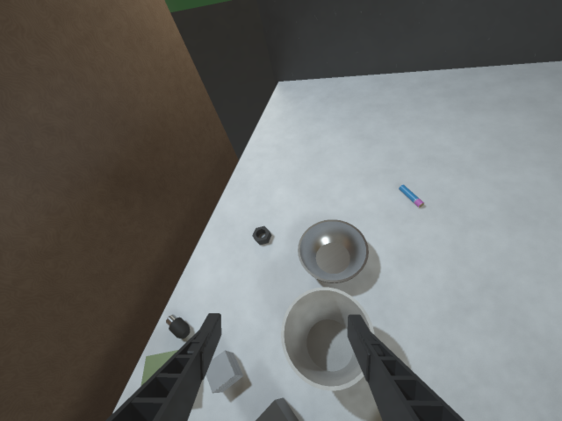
Input: What is the depth value of the plug at pixel (177, 326)?
Output: About 317 millimetres.
Input: Depth reading at the nut at pixel (262, 239)?
Output: It's about 375 millimetres away.
Input: Which is farther away in this picture, the battery at pixel (411, 196) or the cup at pixel (322, 338)?
Output: The battery is the farther one.
Input: In this photo, does the bowl at pixel (333, 251) lie less than 200 millimetres from the point the shot was taken from?
Output: Nope.
Input: Find the depth of the block at pixel (223, 372).
Output: Looks like 267 millimetres.
Input: Find which of the spot at pixel (454, 360) and the spot at pixel (533, 80) lies farther from the camera.
Output: Probably the spot at pixel (533, 80).
Input: Let me check the distance from the block at pixel (223, 372) to the cup at pixel (322, 338).
Output: I'd say 119 millimetres.
